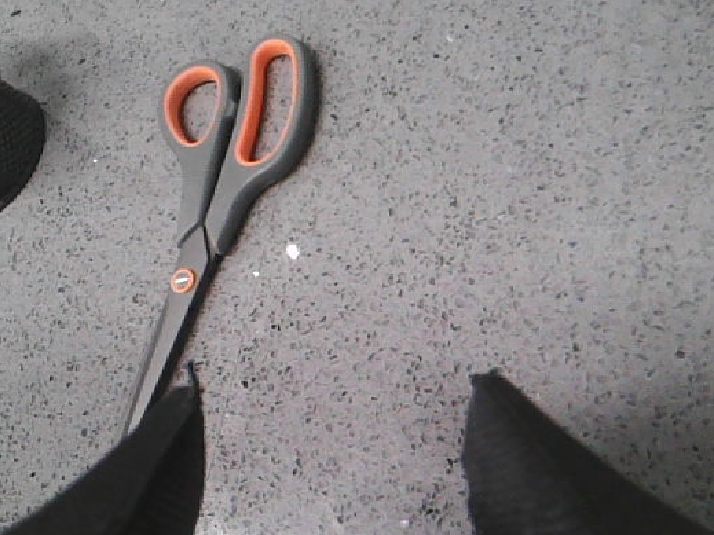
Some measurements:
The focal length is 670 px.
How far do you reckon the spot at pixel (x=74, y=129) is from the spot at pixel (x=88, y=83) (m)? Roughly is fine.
0.03 metres.

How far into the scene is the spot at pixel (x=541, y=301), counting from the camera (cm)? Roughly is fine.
23 centimetres.

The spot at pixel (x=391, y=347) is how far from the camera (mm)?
244 millimetres.

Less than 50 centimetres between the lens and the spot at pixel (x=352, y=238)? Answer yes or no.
Yes.

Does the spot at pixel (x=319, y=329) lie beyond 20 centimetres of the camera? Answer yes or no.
Yes.

